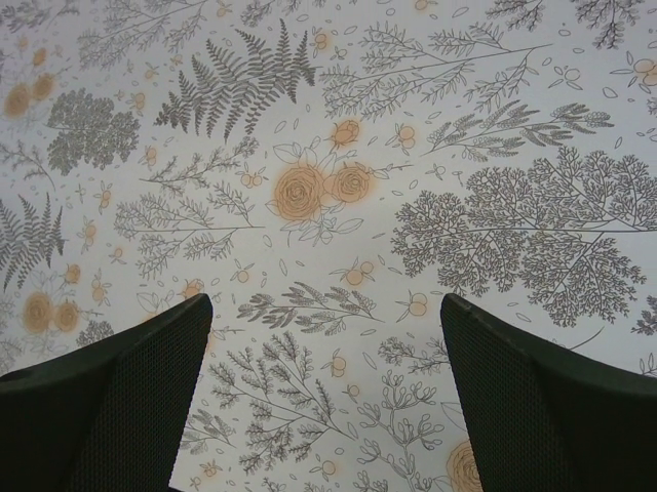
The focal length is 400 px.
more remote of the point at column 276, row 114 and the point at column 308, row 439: point at column 276, row 114
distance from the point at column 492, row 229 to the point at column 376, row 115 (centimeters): 11.4
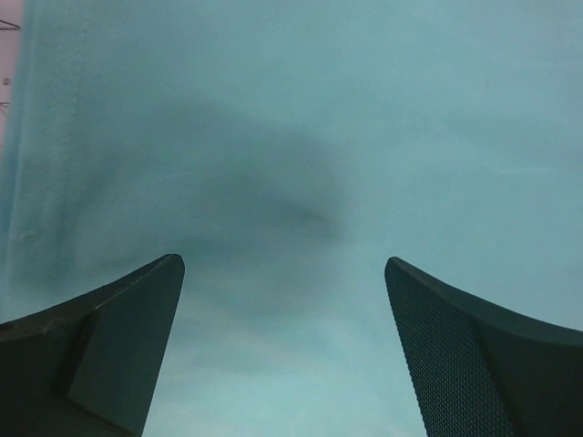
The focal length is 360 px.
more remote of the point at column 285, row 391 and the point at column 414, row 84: point at column 285, row 391
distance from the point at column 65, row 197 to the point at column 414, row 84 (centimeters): 15.6
